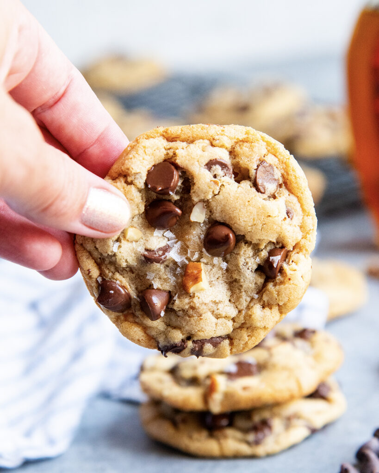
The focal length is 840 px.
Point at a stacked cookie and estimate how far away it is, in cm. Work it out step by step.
Pixel: (245, 396)
Opposite edges: (141, 417), (332, 379)
Span in the image = √((332 - 141)² + (417 - 379)²) = 195 px
Real span ≈ 7.3 cm
Depth = focal length × real span / span in the image = 840 × 7.3 / 195 = 31.4 cm
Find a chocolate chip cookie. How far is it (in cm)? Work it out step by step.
Pixel: (204, 240)
Opposite edges: (145, 346), (263, 134)
Span in the image = √((263 - 145)² + (346 - 134)²) = 243 px
Real span ≈ 7.2 cm
Depth = focal length × real span / span in the image = 840 × 7.2 / 243 = 24.9 cm
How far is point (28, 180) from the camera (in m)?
0.21
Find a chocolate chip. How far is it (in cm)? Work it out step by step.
Pixel: (162, 214)
Opposite edges: (145, 213), (180, 215)
Span in the image = √((180 - 145)² + (215 - 213)²) = 35 px
Real span ≈ 1.0 cm
Depth = focal length × real span / span in the image = 840 × 1.0 / 35 = 24.0 cm
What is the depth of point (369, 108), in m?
0.46
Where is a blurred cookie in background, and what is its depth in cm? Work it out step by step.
Pixel: (243, 425)
Opposite edges: (148, 434), (344, 410)
Span in the image = √((344 - 148)² + (434 - 410)²) = 197 px
Real span ≈ 7.4 cm
Depth = focal length × real span / span in the image = 840 × 7.4 / 197 = 31.6 cm
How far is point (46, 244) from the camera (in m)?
0.26
